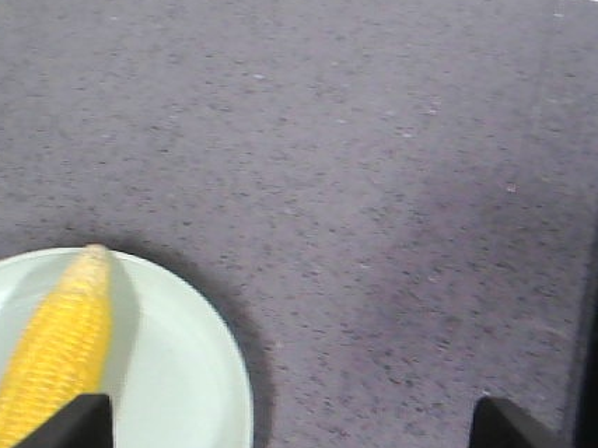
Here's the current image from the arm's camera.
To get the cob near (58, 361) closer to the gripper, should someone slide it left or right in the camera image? right
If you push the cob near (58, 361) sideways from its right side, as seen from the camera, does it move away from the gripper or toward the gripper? away from the gripper
